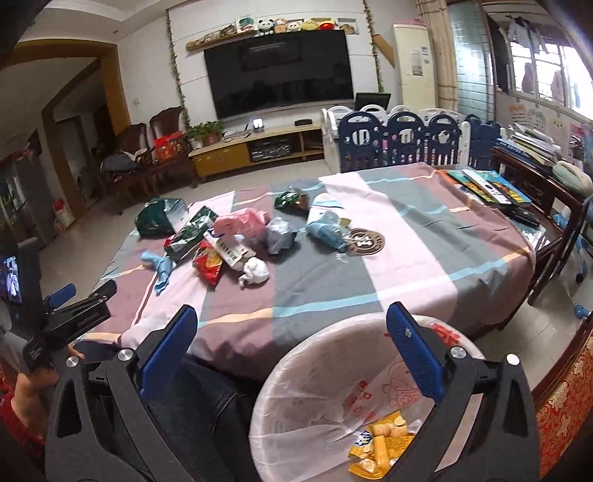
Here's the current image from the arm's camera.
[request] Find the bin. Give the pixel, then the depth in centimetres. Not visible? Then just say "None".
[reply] (297, 371), 24cm
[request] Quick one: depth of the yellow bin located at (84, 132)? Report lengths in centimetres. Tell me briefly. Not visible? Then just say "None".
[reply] None
